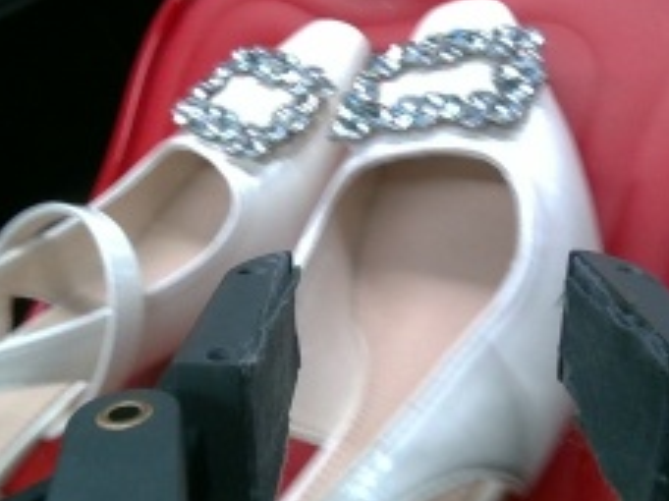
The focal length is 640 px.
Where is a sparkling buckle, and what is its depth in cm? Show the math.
Pixel: (502, 45)
Edges: (350, 91), (544, 71)
Span in the image = sqrt((544 - 350)**2 + (91 - 71)**2) = 195 px
Actual span ~ 5.8 cm
Distance = focal length * actual span / span in the image = 640 * 5.8 / 195 = 19.0 cm
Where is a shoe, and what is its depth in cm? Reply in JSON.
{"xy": [207, 207], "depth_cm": 23.7}
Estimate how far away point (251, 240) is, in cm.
19.7
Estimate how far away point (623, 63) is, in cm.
19.0
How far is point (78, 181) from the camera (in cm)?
119.2
